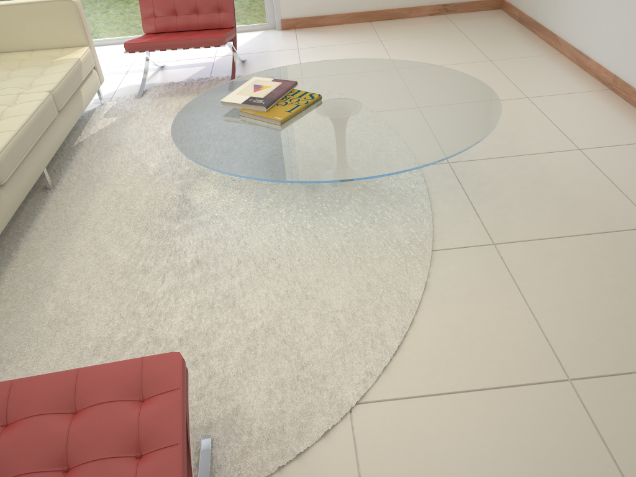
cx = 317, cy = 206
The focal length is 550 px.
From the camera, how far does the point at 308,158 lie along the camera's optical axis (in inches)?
87.2

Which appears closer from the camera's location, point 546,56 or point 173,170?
point 173,170

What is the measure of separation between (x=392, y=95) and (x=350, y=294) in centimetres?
106

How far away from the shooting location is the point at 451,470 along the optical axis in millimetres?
1519

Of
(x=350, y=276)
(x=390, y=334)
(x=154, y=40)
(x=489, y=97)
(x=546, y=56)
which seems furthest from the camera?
(x=546, y=56)

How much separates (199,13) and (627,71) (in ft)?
9.60

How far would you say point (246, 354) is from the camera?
75.1 inches

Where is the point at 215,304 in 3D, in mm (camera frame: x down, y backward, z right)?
(380, -2121, -397)

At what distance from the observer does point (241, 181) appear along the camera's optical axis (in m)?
2.87

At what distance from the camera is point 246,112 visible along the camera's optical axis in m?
2.57

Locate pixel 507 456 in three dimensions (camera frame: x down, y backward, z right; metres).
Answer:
(0.70, -1.54, 0.53)

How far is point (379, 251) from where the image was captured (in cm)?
230

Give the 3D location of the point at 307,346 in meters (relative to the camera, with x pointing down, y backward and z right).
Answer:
(0.49, -1.92, -0.04)

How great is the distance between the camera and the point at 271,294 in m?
2.15

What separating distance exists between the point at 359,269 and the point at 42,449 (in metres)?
1.29

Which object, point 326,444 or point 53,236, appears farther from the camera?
point 53,236

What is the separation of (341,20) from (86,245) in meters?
3.44

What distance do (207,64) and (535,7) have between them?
2.69 m

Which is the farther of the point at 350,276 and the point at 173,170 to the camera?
the point at 173,170

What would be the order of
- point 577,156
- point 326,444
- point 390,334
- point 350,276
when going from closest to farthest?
point 326,444
point 390,334
point 350,276
point 577,156

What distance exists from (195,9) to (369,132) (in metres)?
2.34

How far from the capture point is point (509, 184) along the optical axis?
105 inches

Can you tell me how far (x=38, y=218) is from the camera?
2.72m
